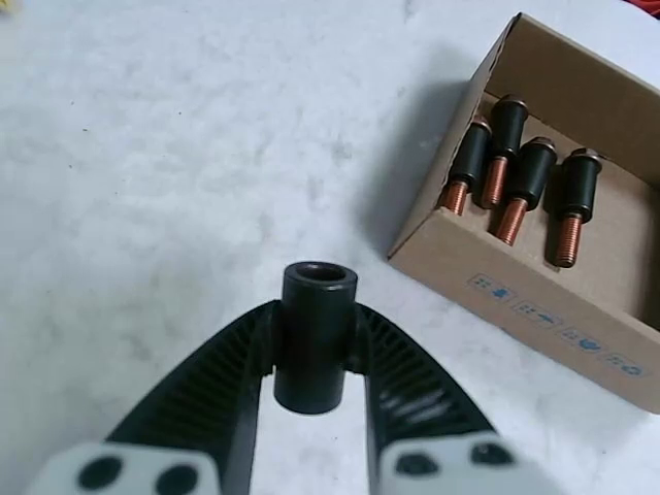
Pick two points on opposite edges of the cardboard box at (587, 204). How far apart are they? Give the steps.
Physical span ~ 14.6 cm
Endpoints: (514, 337), (653, 86)
Apparent span = sqrt((653 - 514)**2 + (337 - 86)**2) = 287 px
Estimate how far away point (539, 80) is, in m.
0.257
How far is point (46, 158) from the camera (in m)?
0.220
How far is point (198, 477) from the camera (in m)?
0.072
